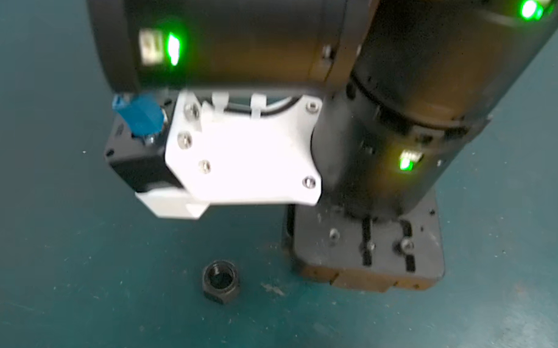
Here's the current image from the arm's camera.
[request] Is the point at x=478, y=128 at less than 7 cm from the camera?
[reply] no
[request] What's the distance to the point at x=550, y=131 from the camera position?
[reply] approx. 35.5 cm
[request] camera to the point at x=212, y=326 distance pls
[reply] approx. 24.9 cm
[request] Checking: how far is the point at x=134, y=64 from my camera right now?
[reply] approx. 11.0 cm
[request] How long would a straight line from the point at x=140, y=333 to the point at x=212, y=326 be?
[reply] approx. 4.3 cm
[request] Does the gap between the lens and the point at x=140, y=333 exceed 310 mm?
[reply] no
